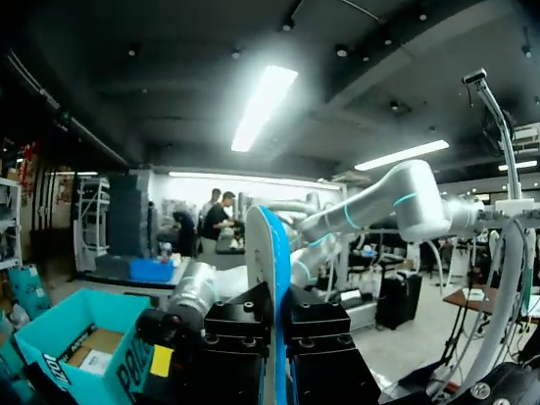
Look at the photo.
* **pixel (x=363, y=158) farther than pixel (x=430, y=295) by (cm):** 221
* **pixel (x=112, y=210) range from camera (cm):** 142
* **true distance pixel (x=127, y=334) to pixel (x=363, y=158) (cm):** 491
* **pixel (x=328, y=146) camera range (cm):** 400
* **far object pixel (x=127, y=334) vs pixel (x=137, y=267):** pixel (x=137, y=267)
